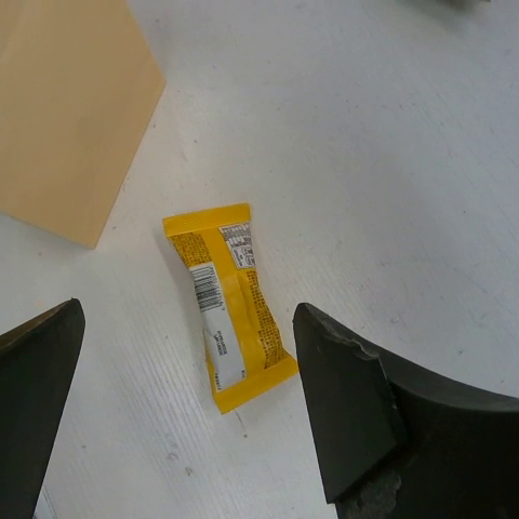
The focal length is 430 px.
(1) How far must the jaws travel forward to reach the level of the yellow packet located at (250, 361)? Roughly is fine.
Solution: Around 5 centimetres
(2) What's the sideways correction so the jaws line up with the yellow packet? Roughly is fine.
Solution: Right 4 centimetres
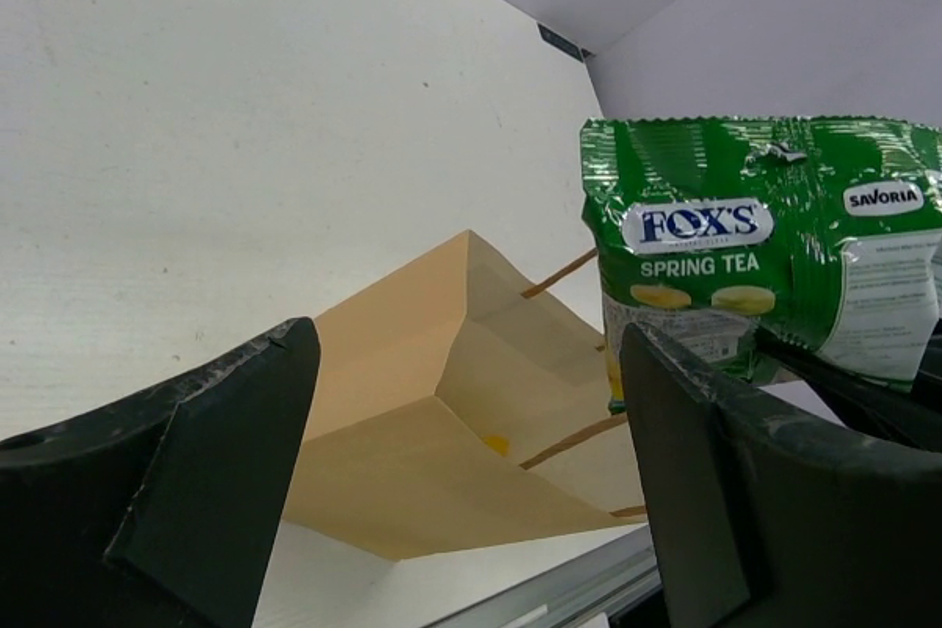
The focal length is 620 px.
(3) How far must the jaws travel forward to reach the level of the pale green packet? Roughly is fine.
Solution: Around 4 centimetres
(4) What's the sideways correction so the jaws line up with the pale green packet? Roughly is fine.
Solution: Right 10 centimetres
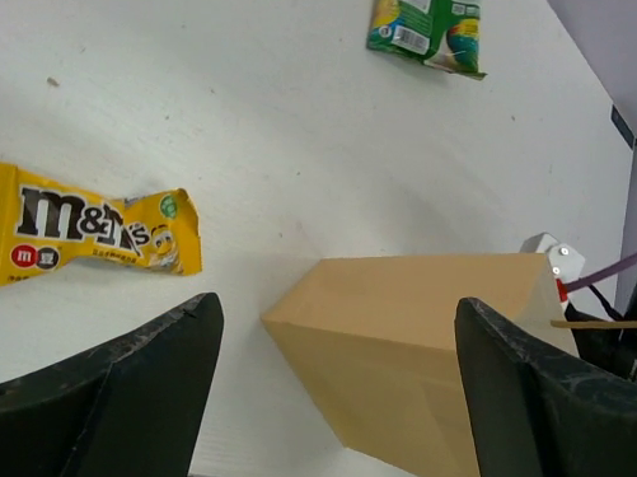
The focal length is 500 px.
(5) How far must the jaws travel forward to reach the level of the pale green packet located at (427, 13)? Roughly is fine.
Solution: Around 41 centimetres
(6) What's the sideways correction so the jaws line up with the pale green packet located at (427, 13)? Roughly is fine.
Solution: Right 8 centimetres
